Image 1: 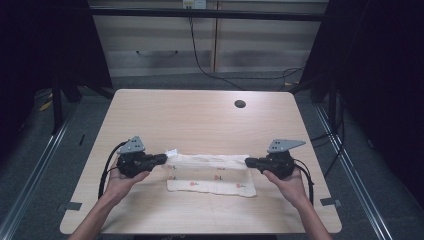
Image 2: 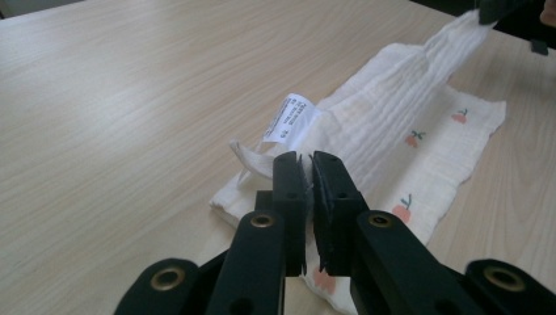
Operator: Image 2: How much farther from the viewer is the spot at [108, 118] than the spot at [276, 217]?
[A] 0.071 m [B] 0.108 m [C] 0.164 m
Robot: C
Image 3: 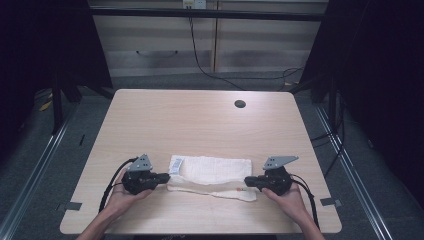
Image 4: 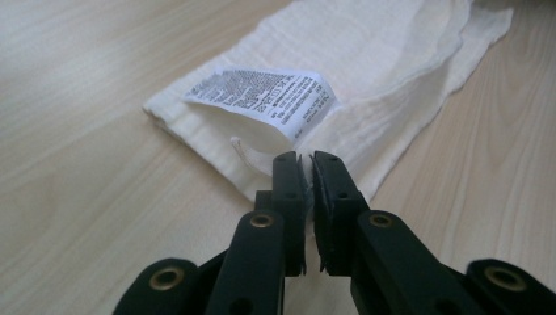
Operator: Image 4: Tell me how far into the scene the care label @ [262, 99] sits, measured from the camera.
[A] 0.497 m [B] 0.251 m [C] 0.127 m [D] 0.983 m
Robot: C
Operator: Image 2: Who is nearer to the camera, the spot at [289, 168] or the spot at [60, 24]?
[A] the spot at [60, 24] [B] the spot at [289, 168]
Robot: B
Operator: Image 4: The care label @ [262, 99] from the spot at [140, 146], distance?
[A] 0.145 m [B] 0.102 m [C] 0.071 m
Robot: C
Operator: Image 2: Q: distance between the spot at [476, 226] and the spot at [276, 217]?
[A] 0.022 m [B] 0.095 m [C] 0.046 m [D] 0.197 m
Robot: D
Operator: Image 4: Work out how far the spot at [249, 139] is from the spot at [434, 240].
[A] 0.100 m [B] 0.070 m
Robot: A
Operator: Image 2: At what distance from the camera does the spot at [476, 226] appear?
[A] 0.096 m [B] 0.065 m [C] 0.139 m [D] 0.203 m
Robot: D
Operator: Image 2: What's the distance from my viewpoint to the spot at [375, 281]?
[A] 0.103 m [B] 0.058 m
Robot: B
